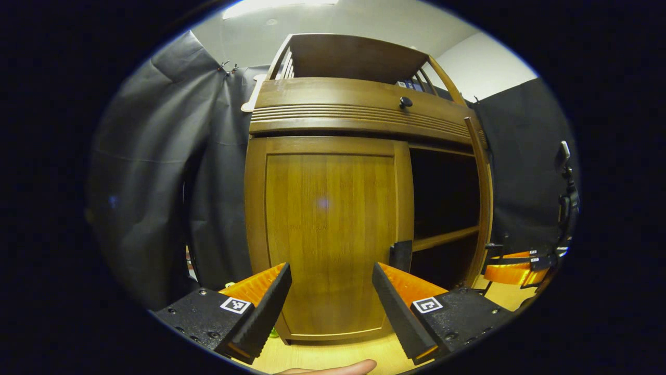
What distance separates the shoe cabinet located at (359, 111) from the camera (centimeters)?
24.5 centimeters

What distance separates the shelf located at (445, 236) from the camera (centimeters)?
29.1 centimeters

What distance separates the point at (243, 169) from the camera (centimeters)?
58.2 centimeters

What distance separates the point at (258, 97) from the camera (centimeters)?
23.3 centimeters

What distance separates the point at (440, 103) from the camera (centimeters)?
27.3 centimeters

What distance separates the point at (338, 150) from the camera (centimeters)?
23.7 centimeters

